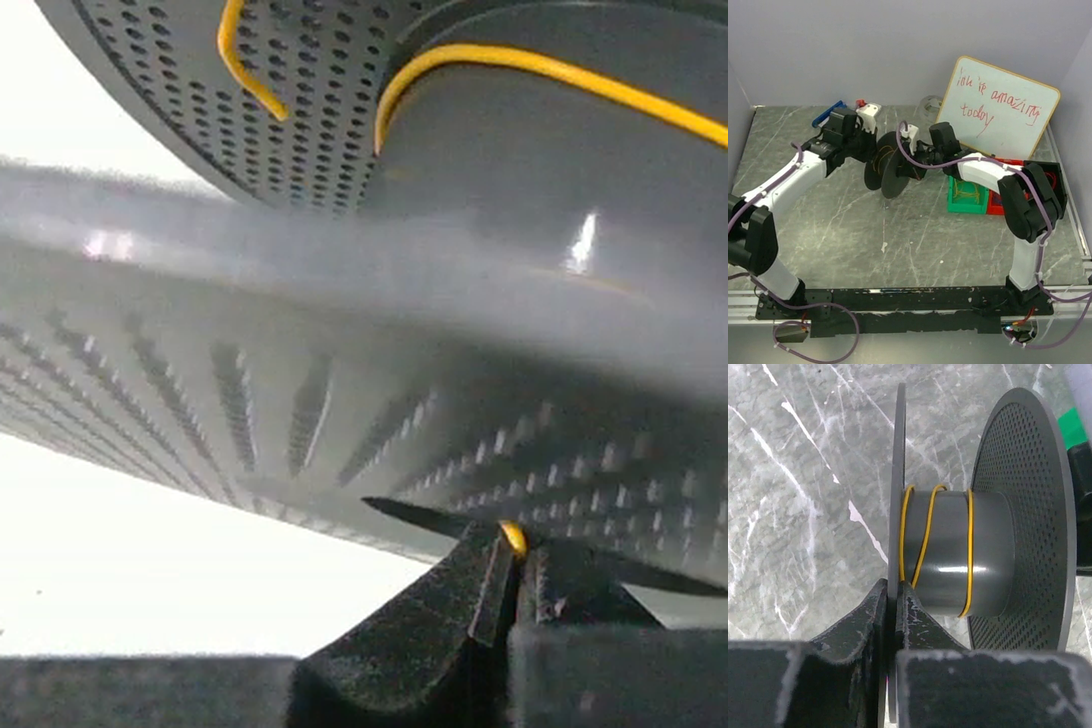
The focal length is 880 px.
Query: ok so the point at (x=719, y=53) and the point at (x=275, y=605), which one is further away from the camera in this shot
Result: point at (x=275, y=605)
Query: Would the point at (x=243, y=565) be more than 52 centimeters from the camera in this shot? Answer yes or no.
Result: No
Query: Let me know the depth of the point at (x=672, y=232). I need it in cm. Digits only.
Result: 9.3
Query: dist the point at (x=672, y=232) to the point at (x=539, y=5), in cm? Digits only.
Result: 3.9
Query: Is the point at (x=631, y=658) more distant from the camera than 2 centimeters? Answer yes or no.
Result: Yes
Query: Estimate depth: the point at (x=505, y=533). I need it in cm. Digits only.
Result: 11.4
